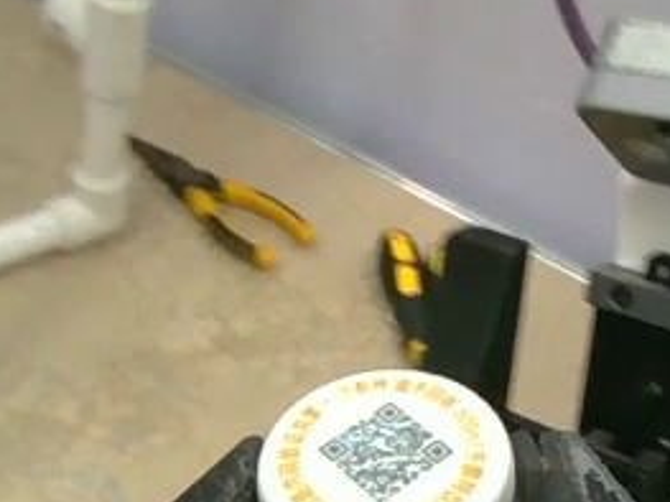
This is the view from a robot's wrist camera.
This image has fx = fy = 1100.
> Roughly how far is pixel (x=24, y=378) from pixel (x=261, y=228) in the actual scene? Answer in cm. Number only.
19.9
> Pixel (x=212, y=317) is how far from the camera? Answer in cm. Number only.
70.3
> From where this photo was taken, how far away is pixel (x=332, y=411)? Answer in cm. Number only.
12.9
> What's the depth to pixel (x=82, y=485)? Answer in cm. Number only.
59.8
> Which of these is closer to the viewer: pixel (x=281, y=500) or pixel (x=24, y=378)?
pixel (x=281, y=500)
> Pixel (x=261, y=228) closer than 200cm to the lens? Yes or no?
Yes.
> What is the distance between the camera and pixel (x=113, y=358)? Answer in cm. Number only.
66.6
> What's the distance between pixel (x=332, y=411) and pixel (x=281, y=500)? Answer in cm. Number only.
1.3
